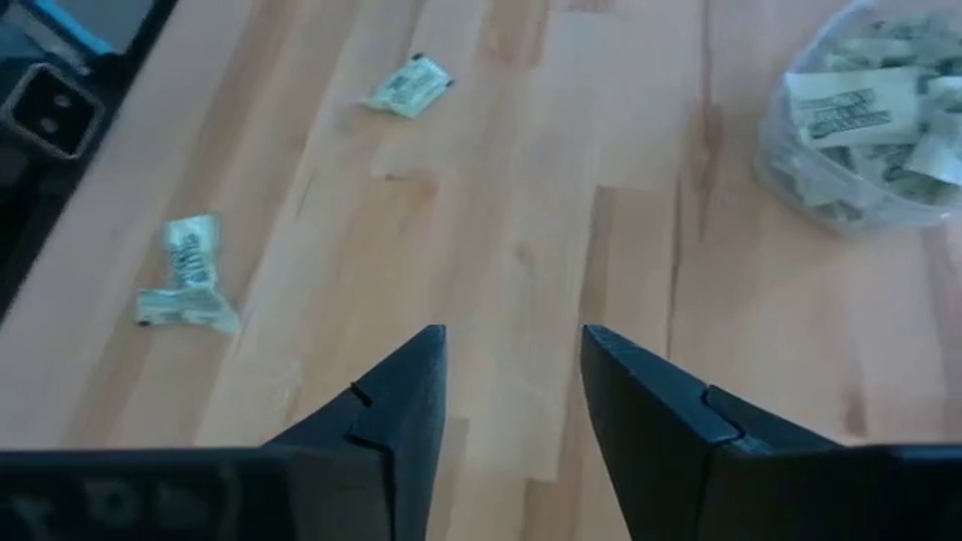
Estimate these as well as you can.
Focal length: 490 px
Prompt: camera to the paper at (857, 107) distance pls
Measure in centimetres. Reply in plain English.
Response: The camera is 21.3 cm from the paper at (857, 107).

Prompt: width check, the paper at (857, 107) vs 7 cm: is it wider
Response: no

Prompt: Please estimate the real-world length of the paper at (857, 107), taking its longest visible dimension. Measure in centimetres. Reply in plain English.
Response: Around 5.1 cm, longest side.

